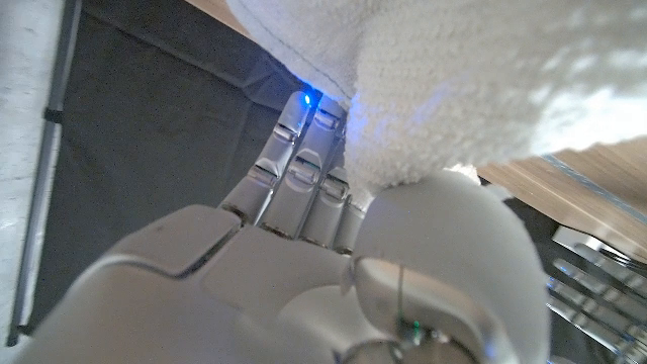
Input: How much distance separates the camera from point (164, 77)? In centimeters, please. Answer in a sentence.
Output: Point (164, 77) is at a depth of 48.6 cm.
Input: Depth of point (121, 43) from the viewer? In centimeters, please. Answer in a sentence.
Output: The distance between the lens and point (121, 43) is 46.9 cm.
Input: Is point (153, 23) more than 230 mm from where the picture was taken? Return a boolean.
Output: true
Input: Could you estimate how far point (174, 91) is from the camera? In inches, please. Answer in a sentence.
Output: Measured from the camera, point (174, 91) is 19.4 in away.
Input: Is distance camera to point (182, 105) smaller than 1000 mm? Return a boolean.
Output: true
